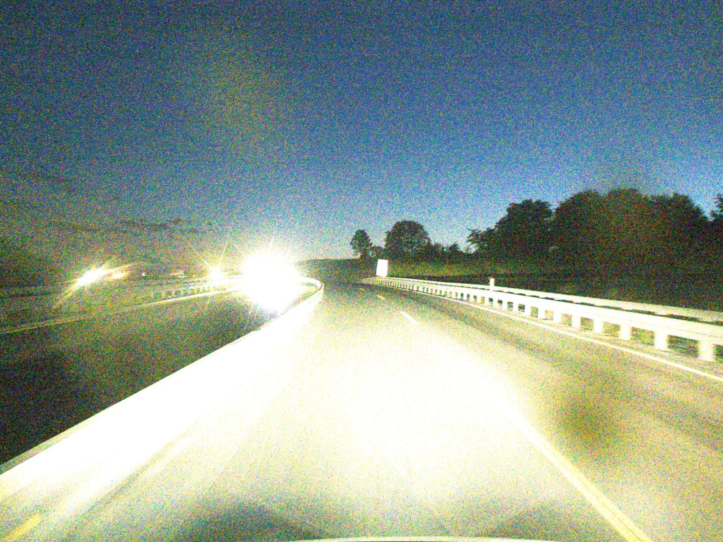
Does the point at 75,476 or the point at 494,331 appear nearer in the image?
the point at 75,476

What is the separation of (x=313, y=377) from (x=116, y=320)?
13283mm

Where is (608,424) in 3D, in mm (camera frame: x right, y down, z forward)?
(2547, 1509, 7420)

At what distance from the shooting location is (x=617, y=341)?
54.4ft

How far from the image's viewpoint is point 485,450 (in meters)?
6.31

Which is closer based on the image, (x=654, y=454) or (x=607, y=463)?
(x=607, y=463)

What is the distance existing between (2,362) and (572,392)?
8.93 m

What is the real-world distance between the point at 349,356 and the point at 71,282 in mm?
17802

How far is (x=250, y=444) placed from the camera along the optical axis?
6541 mm

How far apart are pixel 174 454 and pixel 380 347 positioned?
8705 mm

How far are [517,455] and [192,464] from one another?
2.66m

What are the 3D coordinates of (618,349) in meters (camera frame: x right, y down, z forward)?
(5.24, 1.52, 14.64)

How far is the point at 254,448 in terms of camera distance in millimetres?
6308

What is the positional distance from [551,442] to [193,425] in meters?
3.43

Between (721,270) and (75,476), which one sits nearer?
(75,476)

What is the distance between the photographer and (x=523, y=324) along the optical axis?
70.8ft

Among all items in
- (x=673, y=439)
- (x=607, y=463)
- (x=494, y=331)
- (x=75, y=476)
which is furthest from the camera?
(x=494, y=331)

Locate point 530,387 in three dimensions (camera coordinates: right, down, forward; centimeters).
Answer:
(228, 150, 976)

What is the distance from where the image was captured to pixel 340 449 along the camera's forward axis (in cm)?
648

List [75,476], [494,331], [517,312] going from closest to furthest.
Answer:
[75,476] < [494,331] < [517,312]

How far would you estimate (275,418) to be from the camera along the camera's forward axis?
24.9 feet

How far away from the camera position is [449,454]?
6164mm

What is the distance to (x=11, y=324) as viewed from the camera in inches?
747
